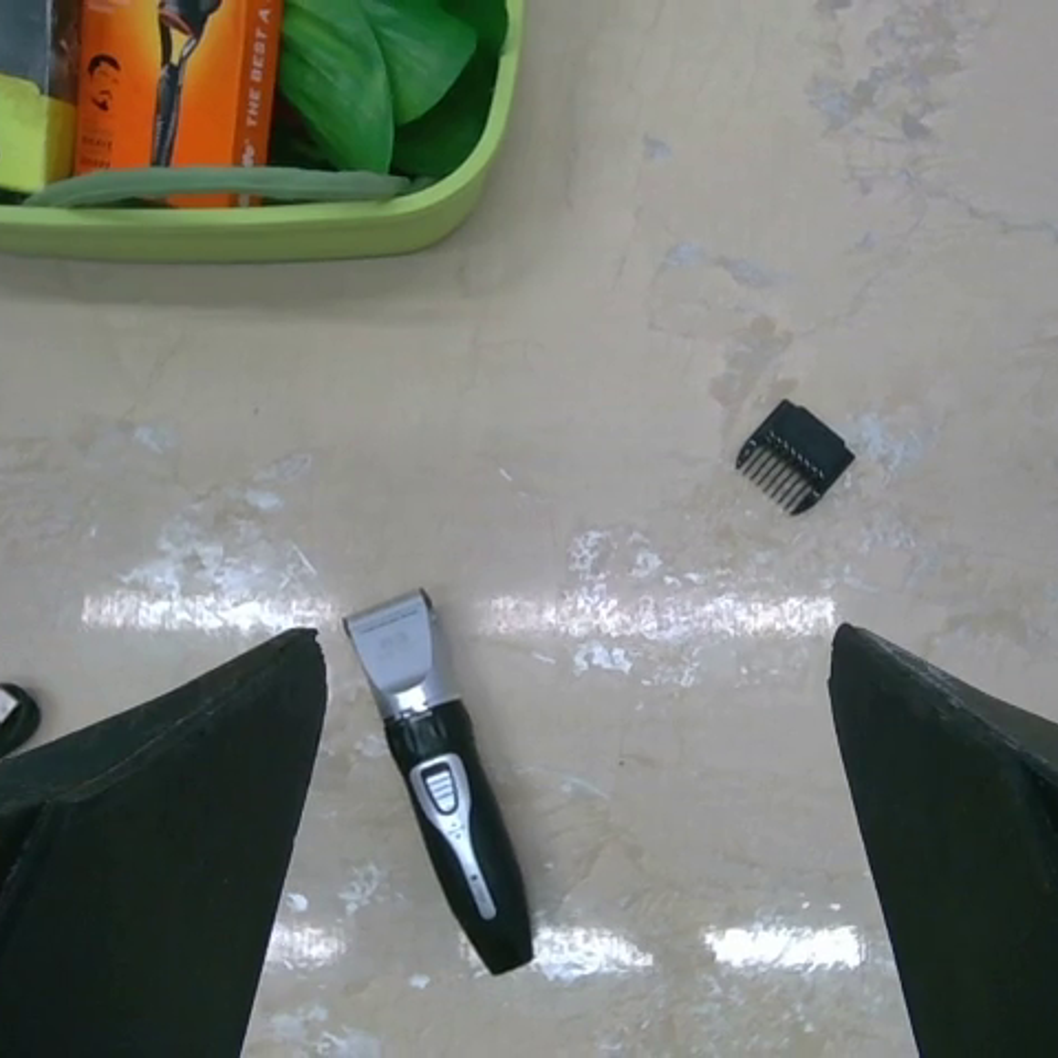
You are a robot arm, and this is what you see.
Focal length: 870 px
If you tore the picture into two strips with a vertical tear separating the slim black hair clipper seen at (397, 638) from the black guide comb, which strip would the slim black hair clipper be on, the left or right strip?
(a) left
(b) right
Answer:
(a)
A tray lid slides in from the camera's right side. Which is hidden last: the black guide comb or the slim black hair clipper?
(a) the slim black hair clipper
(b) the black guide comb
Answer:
(a)
